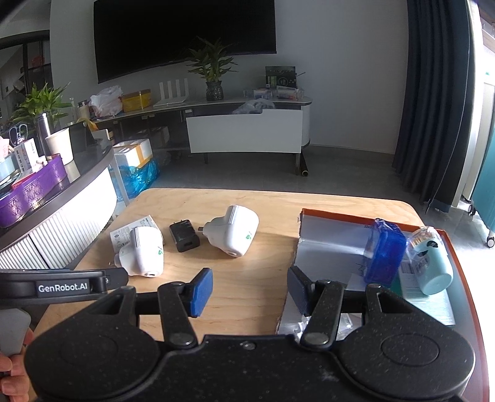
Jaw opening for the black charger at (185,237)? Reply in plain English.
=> I'd say 0.032 m.
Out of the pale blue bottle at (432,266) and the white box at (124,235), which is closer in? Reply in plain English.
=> The pale blue bottle.
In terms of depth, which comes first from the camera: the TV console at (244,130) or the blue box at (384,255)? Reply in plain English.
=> The blue box is closest.
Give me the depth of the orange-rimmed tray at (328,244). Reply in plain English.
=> Approximately 0.304 m.
